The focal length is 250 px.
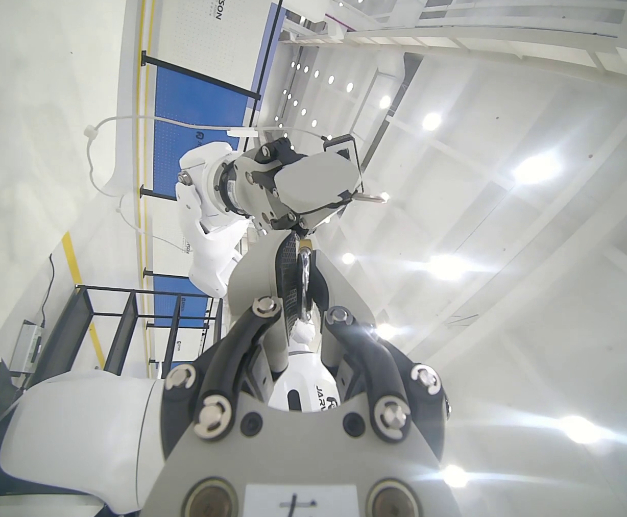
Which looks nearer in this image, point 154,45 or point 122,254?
point 154,45

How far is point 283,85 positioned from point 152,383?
12.418 meters

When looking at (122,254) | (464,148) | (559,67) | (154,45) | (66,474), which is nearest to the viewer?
(66,474)

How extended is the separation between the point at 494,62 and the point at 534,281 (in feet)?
17.180

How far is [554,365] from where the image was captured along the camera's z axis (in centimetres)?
441.4

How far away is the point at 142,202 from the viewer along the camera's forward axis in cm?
331.7

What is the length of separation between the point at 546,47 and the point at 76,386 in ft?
23.813

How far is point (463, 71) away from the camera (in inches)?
248.54

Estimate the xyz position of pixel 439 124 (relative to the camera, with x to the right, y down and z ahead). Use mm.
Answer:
(3628, -3836, 6881)

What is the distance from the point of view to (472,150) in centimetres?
615.4

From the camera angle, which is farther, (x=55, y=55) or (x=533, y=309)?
(x=533, y=309)

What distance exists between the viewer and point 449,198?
6.574 m

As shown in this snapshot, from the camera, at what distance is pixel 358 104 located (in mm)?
9079

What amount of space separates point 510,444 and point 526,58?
8094mm

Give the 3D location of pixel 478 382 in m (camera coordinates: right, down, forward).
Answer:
(3.735, 2.803, 5.446)

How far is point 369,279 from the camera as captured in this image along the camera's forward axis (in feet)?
26.732

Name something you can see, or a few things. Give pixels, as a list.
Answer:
- key [374,197]

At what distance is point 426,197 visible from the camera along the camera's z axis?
23.464 feet
